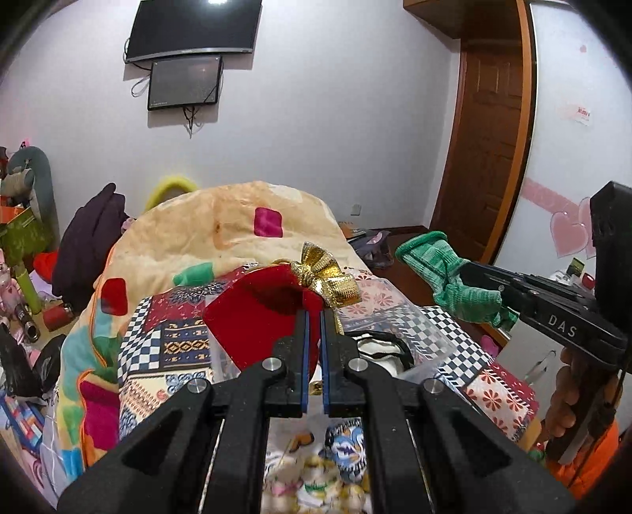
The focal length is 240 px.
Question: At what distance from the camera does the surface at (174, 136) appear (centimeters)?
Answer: 106 cm.

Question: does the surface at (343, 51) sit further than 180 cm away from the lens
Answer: No.

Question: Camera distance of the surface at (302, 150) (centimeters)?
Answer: 144 cm.

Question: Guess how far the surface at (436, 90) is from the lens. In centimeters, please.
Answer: 155 cm.

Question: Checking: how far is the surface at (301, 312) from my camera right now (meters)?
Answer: 0.11 m.

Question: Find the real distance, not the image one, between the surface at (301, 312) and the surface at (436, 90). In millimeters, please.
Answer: 2300 mm.

